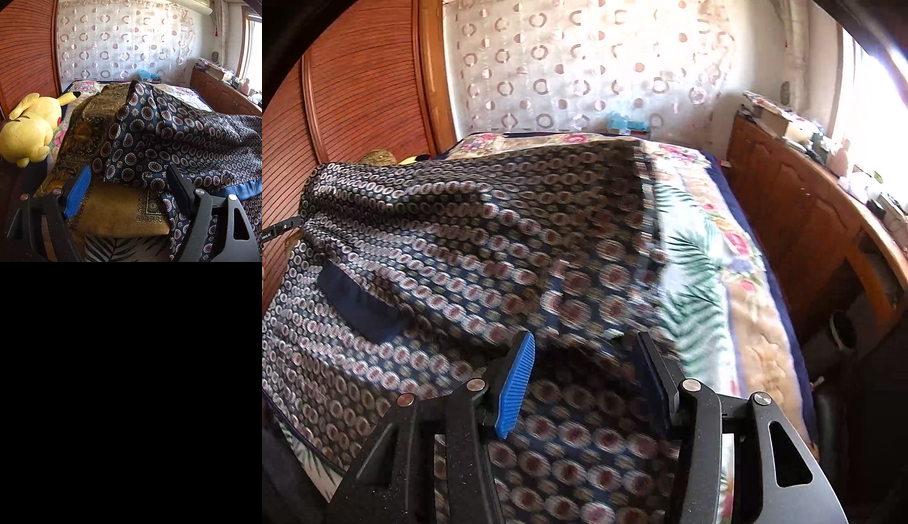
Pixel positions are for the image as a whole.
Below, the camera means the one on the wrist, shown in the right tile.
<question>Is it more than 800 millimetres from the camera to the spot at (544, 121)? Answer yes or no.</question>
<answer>yes</answer>
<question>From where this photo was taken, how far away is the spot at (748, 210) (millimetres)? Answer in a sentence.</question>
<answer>The spot at (748, 210) appears at a camera distance of 1378 millimetres.</answer>
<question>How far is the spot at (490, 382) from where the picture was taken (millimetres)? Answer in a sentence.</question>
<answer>Seen from the camera, the spot at (490, 382) lies at a depth of 80 millimetres.</answer>
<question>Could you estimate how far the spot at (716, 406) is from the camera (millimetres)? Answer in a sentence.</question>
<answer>Measured from the camera, the spot at (716, 406) is 63 millimetres away.</answer>
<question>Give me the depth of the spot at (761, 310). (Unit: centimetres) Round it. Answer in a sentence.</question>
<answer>From where the picture was taken, the spot at (761, 310) is about 51 centimetres away.</answer>
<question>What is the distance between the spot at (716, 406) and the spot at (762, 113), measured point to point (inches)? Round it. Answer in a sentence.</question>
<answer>The real-world distance between the spot at (716, 406) and the spot at (762, 113) is approximately 73 inches.</answer>
